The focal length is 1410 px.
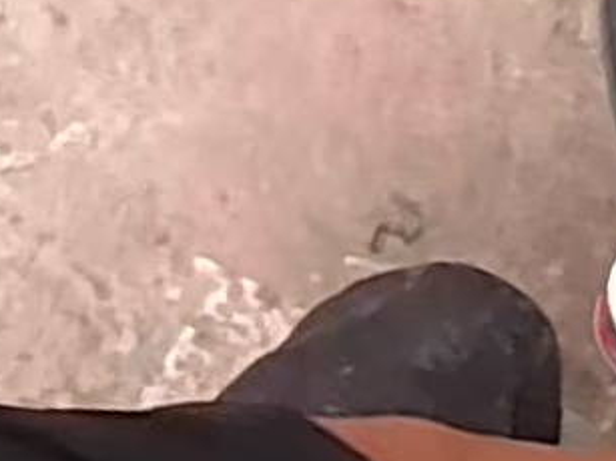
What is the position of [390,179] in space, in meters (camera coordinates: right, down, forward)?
(0.059, -0.037, 1.013)

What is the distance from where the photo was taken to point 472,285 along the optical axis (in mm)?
699

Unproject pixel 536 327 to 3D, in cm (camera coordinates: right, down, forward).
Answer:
(11.6, 4.9, 70.4)

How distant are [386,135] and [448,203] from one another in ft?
0.227

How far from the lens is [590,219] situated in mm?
1010

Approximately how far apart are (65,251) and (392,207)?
23.1 cm

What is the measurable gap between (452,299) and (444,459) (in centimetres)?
30.8

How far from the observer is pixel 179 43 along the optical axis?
1053 millimetres

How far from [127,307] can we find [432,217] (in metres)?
0.222

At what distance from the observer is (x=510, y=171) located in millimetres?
1026

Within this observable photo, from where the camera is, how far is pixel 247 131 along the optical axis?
40.19 inches

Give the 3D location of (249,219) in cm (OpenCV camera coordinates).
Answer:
(-4.0, -0.8, 99.9)

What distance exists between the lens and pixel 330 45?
104.6 centimetres

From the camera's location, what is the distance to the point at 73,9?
1072 millimetres

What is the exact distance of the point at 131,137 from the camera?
102.5 centimetres

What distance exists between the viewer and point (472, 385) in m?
0.671

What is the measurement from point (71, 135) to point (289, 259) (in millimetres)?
183

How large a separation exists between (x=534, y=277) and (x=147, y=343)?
10.73 inches
